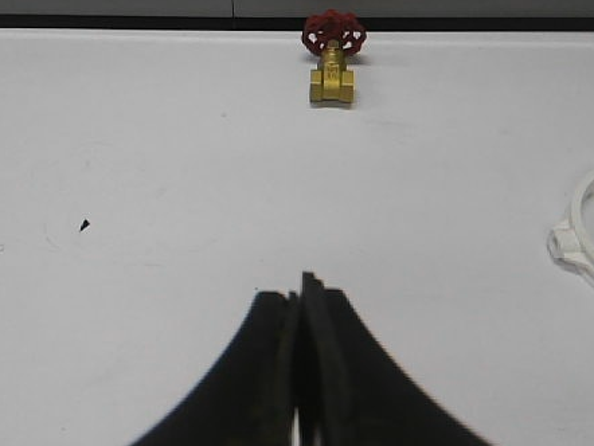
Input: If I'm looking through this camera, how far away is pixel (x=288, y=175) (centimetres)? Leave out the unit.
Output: 45.9
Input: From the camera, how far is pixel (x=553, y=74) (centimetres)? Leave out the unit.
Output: 53.2
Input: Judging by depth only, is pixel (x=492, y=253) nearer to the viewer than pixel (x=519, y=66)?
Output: Yes
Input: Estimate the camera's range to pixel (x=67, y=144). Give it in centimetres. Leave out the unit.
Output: 47.8
